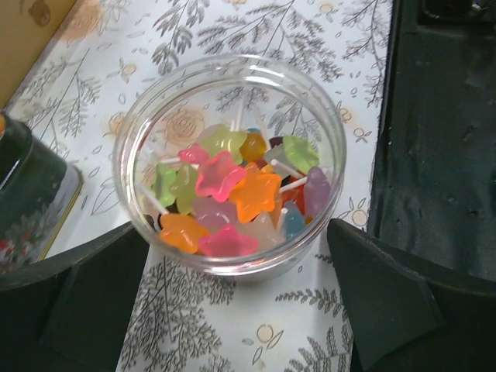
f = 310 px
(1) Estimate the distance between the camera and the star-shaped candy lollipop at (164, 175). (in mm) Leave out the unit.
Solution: 128
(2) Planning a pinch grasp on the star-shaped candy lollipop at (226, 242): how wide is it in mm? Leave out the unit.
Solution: 12
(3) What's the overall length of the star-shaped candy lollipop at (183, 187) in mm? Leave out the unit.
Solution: 21
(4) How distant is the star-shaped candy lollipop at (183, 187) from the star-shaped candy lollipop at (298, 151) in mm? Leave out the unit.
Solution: 53
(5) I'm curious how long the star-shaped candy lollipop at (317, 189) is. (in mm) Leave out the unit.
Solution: 21
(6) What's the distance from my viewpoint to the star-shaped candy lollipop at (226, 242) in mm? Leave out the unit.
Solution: 112
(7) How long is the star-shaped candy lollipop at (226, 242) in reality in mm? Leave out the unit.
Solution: 22
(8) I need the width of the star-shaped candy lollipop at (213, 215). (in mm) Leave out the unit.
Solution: 16
